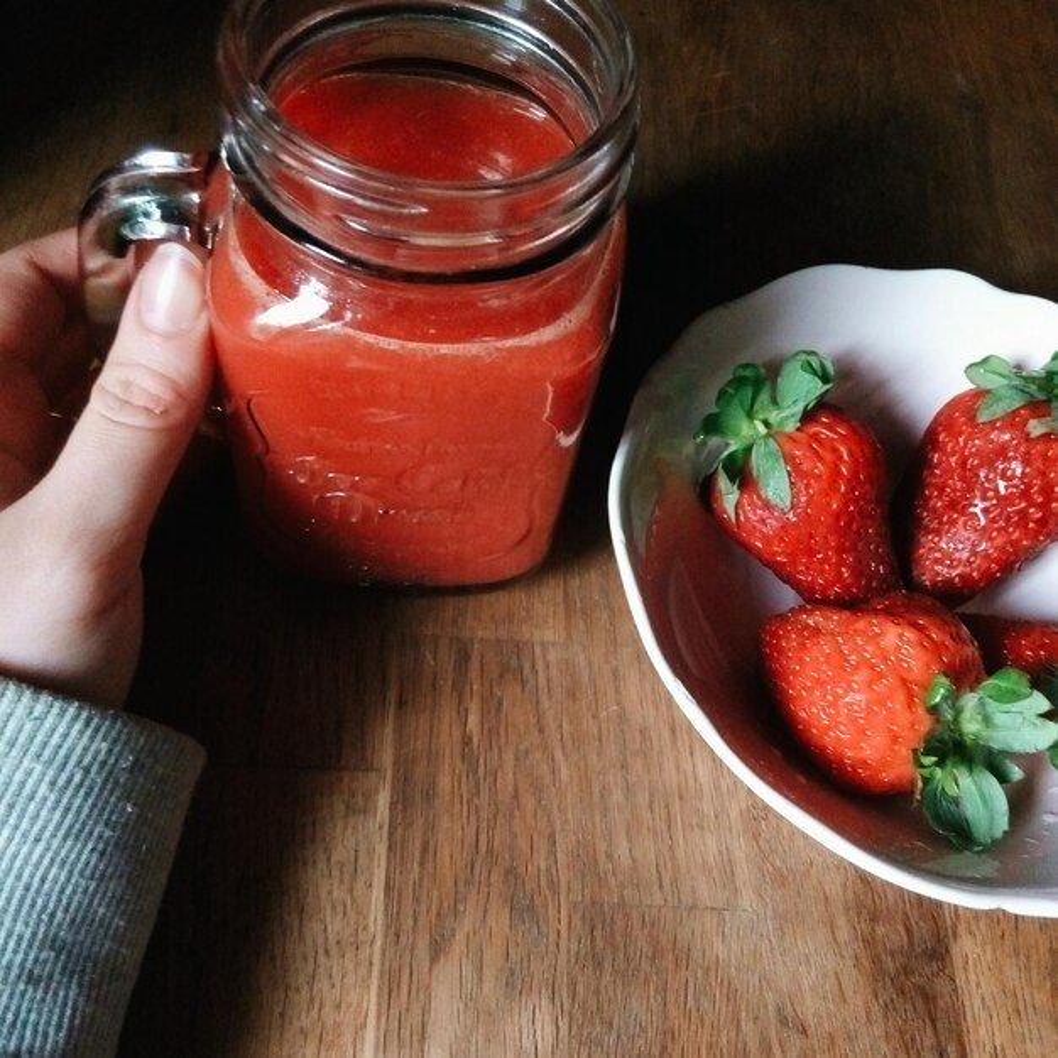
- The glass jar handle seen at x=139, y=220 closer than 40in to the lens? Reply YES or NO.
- YES
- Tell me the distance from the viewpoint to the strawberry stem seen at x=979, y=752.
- Maybe 15.5in.
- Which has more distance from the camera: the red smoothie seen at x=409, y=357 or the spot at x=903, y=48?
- It's the spot at x=903, y=48.
